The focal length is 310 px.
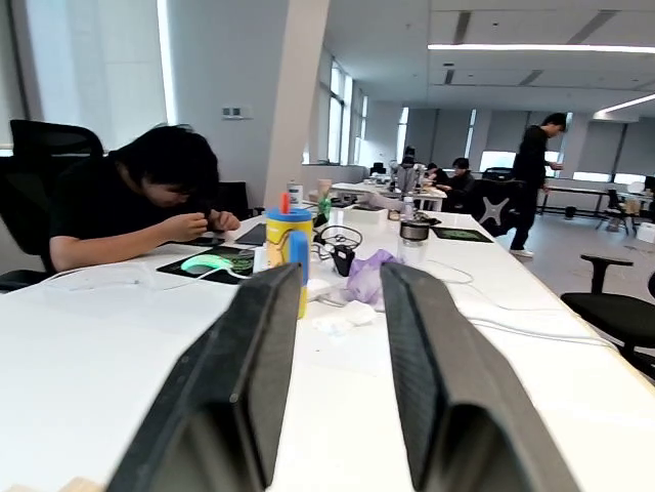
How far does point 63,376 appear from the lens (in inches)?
16.28

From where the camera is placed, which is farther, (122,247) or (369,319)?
(122,247)

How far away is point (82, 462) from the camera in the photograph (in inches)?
11.84

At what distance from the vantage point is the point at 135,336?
0.517 m

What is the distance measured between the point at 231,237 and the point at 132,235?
33.9 cm

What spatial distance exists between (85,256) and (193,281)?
308 mm

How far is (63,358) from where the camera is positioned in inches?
17.64

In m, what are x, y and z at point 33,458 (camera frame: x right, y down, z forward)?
(-0.294, 0.195, 0.298)

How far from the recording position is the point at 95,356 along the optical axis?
1.505ft

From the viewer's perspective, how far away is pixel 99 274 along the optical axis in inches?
29.63

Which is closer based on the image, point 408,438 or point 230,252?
point 408,438

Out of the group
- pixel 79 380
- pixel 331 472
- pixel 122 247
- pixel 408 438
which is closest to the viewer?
pixel 408 438

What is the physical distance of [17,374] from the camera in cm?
40.6

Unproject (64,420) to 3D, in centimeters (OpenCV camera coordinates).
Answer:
(-30.0, 18.0, 34.6)

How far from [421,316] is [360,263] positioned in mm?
658

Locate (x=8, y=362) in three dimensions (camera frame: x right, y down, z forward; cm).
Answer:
(-45.4, 14.3, 42.8)

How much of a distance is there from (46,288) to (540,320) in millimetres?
1057

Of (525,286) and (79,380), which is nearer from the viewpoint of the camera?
(79,380)

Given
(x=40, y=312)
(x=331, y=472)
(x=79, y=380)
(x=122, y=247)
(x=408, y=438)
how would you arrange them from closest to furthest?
(x=408, y=438) → (x=331, y=472) → (x=79, y=380) → (x=40, y=312) → (x=122, y=247)

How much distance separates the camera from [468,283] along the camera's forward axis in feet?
2.801

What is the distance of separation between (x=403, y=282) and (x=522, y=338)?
632 mm

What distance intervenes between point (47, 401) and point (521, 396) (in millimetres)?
511

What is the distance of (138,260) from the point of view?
0.861 meters
